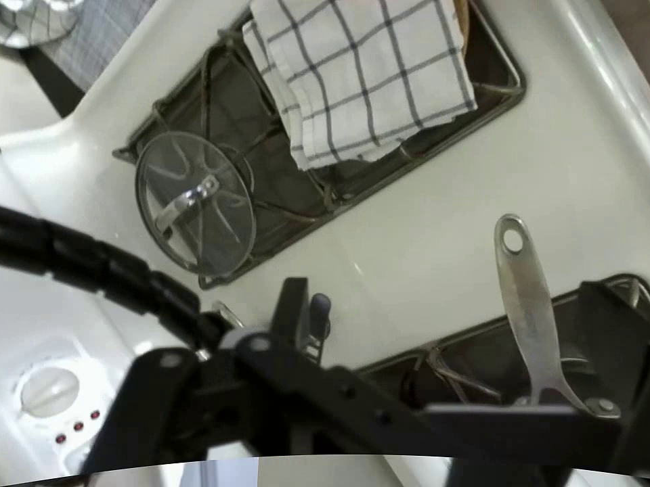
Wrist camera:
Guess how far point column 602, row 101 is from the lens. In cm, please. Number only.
38
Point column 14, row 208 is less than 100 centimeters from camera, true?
Yes.
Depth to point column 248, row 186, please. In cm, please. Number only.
53
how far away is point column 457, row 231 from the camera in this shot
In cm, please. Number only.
47
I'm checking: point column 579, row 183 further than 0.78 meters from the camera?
No.
